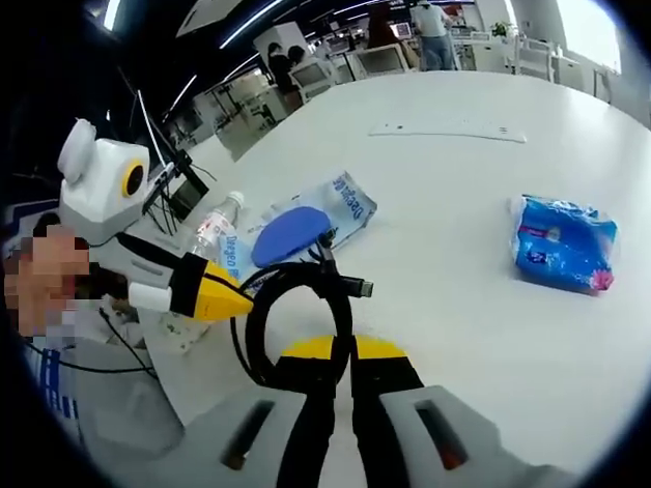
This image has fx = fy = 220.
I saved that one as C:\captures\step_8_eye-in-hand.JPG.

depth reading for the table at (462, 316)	6 inches
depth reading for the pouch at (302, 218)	11 inches
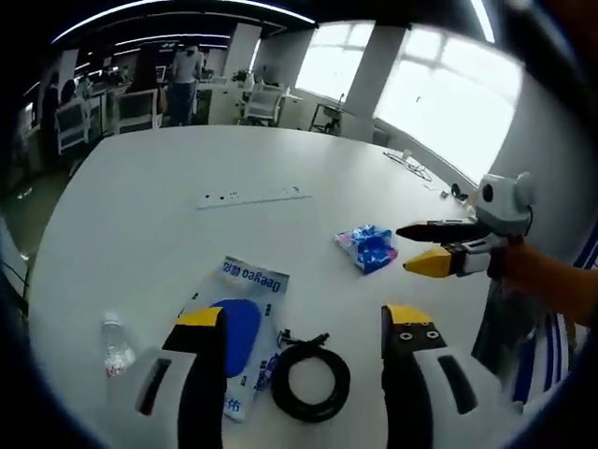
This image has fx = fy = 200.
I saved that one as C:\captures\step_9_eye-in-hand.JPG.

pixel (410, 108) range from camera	78 inches
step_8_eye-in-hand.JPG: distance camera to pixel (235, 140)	156 inches
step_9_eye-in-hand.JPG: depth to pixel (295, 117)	120 inches
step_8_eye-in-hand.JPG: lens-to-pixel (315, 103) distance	29 inches
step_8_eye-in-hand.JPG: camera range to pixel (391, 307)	7 inches
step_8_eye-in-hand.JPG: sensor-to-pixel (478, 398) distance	4 inches
